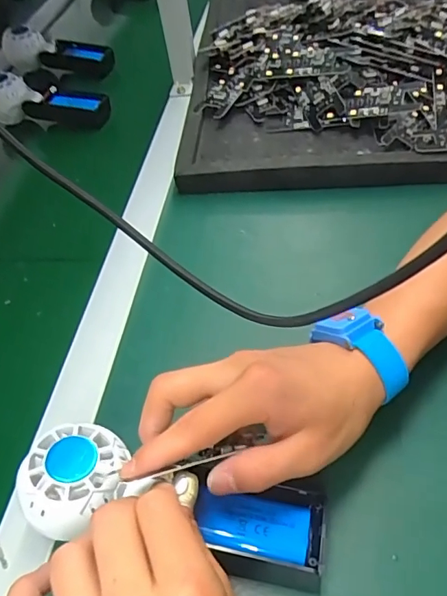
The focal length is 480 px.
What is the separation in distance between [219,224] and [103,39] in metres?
0.788

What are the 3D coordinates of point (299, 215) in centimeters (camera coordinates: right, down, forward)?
(7.2, -7.8, 46.1)

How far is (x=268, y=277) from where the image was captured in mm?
420

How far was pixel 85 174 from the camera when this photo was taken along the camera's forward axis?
0.727 m

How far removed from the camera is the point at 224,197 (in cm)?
49.7

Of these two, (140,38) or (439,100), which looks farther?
(140,38)

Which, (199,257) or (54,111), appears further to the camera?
(54,111)

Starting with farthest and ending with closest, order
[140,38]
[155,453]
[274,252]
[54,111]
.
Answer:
[140,38] > [54,111] > [274,252] > [155,453]

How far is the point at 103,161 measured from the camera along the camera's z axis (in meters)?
0.715

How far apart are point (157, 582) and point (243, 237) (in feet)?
1.070

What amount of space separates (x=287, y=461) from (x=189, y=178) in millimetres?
327

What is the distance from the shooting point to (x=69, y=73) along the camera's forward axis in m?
0.756

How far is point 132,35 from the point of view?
3.377ft

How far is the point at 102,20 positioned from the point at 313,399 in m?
1.033

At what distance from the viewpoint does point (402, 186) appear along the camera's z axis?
47.9 centimetres

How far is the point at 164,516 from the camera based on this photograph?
0.199 metres

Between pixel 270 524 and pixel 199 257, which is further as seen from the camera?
pixel 199 257

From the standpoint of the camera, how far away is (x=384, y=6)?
0.596 m

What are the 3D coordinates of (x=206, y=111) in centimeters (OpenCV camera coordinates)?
(-2.0, -21.5, 57.0)

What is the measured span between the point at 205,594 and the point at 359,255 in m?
0.307

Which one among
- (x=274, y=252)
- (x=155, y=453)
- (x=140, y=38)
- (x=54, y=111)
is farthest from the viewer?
(x=140, y=38)

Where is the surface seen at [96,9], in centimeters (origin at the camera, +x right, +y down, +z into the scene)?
(-25.7, -58.3, 101.0)

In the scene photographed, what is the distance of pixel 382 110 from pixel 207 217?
213 millimetres
